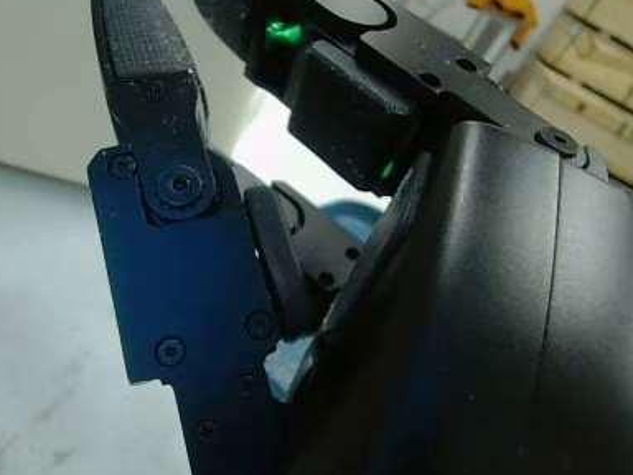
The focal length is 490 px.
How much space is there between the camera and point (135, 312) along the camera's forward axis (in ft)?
0.248

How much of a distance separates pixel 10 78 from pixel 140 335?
0.562ft

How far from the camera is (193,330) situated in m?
0.076

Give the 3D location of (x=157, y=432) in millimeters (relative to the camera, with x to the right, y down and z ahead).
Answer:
(-51, 63, 158)

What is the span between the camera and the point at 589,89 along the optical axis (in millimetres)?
2396

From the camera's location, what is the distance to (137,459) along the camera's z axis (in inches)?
5.88

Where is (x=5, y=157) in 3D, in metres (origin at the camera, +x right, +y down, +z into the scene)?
(-0.137, -0.035, 0.213)

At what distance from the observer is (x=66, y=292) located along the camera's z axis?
0.181 metres

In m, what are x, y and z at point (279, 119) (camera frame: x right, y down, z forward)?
(-0.027, -0.087, 0.363)

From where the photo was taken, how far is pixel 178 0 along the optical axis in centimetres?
18.9

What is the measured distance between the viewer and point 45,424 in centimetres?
14.5

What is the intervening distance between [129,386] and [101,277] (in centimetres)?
5.0

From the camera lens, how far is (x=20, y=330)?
16.2 centimetres

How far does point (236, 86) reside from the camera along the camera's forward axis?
22.8cm
